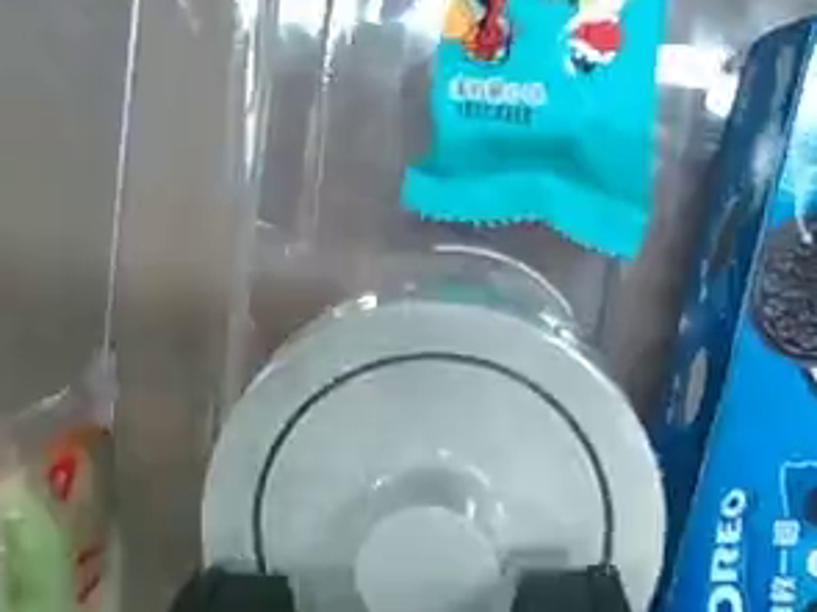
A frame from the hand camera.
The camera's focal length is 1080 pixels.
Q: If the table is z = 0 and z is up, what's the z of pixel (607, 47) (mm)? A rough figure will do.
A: Approx. 126 millimetres.
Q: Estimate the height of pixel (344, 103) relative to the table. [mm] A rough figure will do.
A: Approx. 0 millimetres.
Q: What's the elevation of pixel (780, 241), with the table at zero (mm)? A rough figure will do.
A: Approx. 83 millimetres.
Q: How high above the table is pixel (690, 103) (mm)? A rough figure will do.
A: Approx. 0 millimetres.
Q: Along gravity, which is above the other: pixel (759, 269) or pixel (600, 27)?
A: Pixel (600, 27).
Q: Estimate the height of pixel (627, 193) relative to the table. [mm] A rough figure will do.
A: Approx. 116 millimetres.
